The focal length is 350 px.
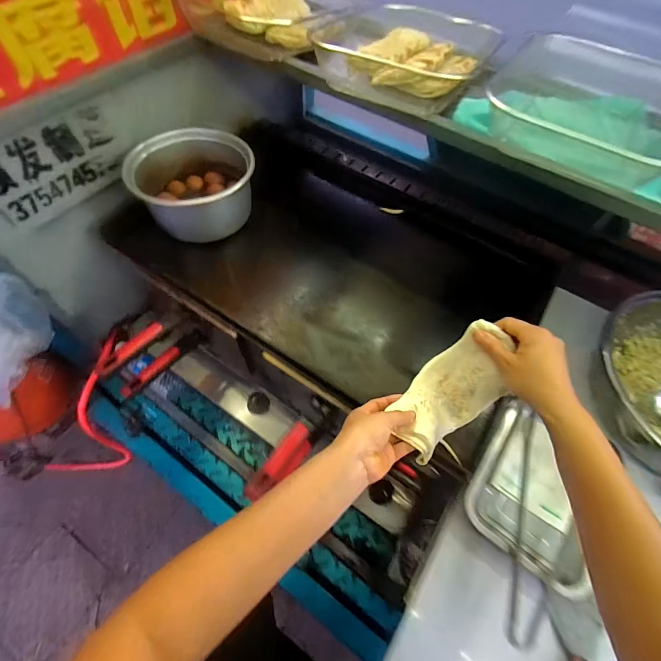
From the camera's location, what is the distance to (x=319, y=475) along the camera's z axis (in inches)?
13.04

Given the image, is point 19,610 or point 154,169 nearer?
point 154,169

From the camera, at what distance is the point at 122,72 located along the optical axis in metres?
0.636

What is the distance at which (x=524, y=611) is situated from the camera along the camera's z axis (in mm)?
444

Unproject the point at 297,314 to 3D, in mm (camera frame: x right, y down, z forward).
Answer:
(-65, -31, 674)

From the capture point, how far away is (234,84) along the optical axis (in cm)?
85.5

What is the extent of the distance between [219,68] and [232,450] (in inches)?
35.13

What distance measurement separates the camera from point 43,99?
1.865 feet

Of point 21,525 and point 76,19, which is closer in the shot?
point 76,19

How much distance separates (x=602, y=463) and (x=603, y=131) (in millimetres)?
555

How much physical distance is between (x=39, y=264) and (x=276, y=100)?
727 mm

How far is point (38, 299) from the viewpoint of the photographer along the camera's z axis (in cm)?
70.1

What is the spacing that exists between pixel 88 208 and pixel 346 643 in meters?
1.004

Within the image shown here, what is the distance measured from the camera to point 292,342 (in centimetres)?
63.2

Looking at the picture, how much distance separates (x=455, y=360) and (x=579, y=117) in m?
0.489

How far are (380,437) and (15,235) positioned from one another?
2.442ft

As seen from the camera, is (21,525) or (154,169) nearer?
(154,169)

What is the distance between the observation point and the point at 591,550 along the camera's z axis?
317 millimetres

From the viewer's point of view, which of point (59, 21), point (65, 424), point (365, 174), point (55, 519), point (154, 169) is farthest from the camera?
point (55, 519)

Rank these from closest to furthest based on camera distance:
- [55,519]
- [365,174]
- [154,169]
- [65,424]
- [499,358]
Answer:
1. [499,358]
2. [154,169]
3. [365,174]
4. [65,424]
5. [55,519]

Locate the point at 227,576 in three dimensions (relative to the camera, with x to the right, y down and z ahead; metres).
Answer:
(-0.084, 0.201, 0.282)

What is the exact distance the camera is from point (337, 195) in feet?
2.719

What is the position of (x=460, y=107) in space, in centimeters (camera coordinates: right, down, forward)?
(22.1, -38.0, 58.9)
